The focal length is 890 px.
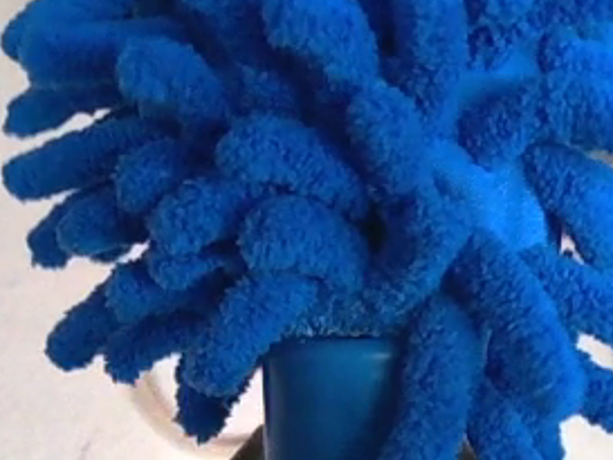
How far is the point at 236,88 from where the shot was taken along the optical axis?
0.337 ft

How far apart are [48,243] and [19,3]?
452 millimetres

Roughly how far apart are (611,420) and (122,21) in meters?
0.078

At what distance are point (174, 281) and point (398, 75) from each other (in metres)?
0.034

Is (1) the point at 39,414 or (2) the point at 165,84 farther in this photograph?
(1) the point at 39,414

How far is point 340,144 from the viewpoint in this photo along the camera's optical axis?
98 millimetres

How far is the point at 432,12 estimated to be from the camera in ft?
0.309

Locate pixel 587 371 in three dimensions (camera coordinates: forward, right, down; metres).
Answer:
(0.107, 0.035, 0.018)

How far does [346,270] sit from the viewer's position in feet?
0.318

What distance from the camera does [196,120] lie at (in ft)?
0.338

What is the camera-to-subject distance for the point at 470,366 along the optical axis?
3.83 inches

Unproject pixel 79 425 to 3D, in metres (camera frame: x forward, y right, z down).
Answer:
(0.402, -0.103, 0.089)

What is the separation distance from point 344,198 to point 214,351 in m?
0.022

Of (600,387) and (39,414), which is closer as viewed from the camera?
(600,387)

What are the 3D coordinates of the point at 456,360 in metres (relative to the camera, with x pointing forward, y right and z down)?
(0.097, 0.017, 0.014)

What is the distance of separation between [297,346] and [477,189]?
0.090 feet

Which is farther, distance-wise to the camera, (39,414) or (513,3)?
(39,414)

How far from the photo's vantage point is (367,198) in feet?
0.321

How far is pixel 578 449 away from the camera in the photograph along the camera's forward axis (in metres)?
0.518

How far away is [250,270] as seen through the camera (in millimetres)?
102

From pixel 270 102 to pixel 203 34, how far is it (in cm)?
1.2
